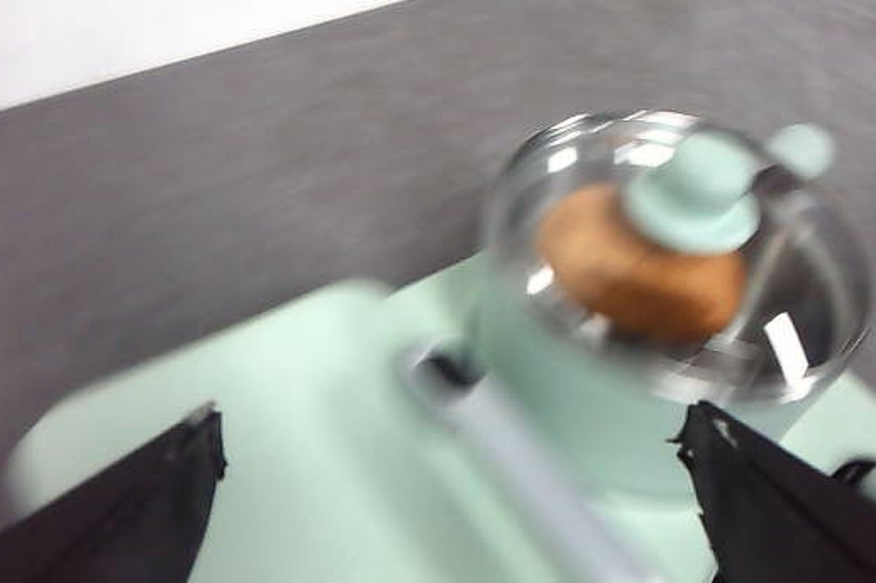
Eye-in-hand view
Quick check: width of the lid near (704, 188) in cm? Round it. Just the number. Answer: 16
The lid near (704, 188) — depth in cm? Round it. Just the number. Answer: 30
